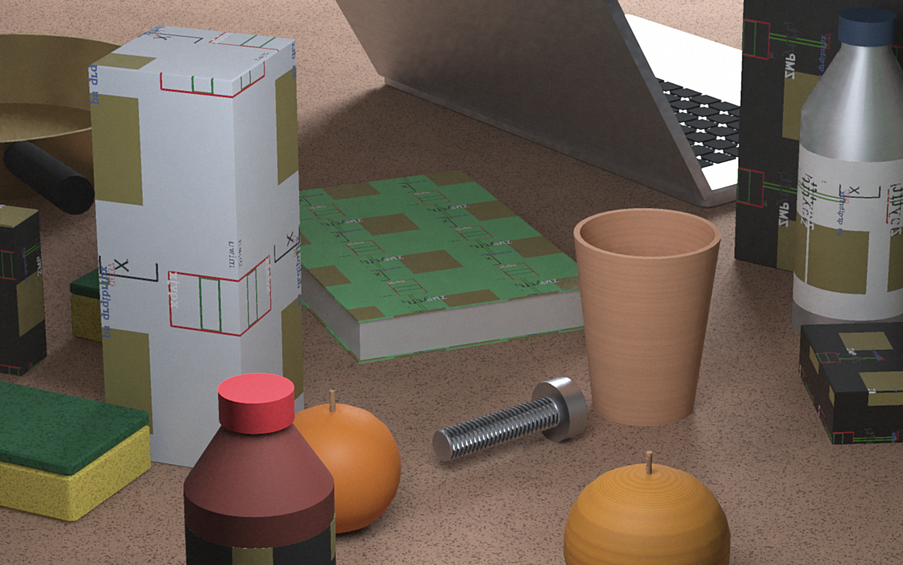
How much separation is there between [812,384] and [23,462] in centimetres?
40.3

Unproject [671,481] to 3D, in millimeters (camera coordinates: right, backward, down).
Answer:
(93, -1191, 84)

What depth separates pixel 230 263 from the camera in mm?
1311

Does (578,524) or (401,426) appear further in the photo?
(401,426)

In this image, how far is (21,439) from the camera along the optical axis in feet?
4.319

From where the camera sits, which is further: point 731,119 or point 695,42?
point 695,42

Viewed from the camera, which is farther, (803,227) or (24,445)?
(803,227)

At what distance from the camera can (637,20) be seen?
2051mm

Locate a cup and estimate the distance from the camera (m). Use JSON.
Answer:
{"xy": [645, 310], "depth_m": 1.374}

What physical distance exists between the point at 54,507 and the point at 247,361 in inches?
4.51

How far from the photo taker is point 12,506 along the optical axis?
1.313m

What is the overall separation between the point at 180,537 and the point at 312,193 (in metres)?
0.409

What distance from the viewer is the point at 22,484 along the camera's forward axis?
1.306m

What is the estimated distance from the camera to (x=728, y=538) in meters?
1.196

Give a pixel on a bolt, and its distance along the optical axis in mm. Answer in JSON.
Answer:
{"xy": [543, 414], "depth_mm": 1372}

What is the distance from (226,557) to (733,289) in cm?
54.9

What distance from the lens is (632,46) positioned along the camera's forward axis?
1.624 meters

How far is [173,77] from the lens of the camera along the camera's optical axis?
1288mm

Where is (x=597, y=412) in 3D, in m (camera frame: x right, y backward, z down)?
(0.074, -1.418, 0.066)
